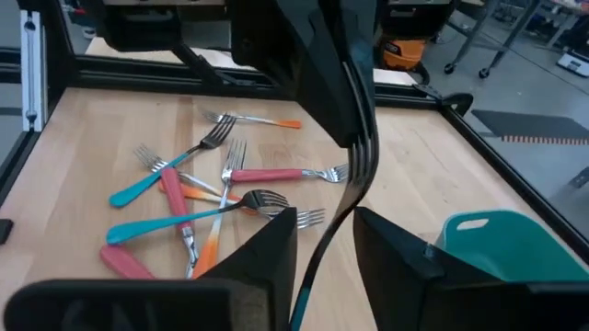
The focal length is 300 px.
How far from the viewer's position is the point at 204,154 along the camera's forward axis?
0.41m

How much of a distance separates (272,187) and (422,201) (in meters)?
0.22

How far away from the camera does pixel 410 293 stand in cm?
6.4

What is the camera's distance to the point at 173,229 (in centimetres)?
31.4

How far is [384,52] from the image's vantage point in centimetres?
283.1

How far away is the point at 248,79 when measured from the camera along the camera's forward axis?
53.7cm

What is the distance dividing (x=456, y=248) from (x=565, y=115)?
12.401ft

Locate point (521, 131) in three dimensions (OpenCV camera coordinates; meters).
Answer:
(1.960, -0.302, 2.578)

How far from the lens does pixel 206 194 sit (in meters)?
0.35

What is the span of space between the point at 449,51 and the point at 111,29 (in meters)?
4.34

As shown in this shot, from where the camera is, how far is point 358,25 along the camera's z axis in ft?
0.38

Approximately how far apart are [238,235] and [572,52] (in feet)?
17.85

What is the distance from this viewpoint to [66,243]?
280mm

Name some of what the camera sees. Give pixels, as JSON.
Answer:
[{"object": "teal handle", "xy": [297, 313]}]

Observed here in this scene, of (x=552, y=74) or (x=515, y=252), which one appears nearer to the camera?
(x=515, y=252)

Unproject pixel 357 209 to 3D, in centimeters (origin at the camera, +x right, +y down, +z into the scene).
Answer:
(2.1, 1.5, 10.4)

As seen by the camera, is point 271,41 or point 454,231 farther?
point 454,231

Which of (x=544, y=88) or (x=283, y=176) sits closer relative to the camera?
(x=283, y=176)
